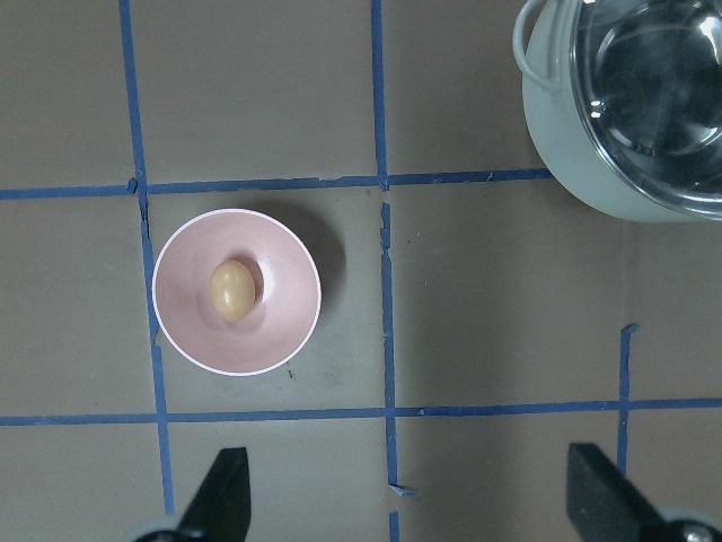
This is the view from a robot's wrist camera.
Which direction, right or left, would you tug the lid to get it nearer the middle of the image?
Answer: Left.
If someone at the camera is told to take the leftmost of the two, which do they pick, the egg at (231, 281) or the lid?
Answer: The egg.
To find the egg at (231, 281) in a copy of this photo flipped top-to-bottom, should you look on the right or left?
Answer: Left.
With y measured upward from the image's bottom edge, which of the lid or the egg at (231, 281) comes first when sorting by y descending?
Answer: The lid.
